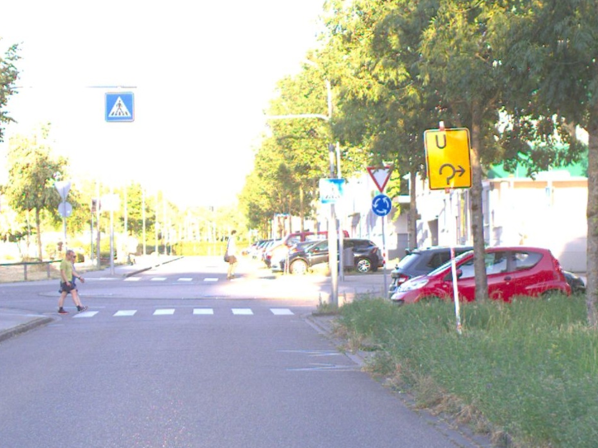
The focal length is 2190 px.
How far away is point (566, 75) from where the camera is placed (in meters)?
26.3

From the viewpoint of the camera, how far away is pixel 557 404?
14.8 meters

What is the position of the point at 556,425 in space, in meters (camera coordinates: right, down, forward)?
(1.74, 1.36, 14.84)

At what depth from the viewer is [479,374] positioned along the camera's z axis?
19024 millimetres

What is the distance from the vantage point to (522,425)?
51.2 feet

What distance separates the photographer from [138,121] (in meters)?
59.7

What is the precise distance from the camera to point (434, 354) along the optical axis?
2296 centimetres

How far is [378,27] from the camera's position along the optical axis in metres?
37.2

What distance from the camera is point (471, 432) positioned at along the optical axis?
18.3 meters

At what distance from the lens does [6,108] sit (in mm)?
45419

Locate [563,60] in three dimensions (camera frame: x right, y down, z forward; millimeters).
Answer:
(2939, -1812, 24529)

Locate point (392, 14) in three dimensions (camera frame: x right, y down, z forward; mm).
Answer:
(1625, -3627, 38318)
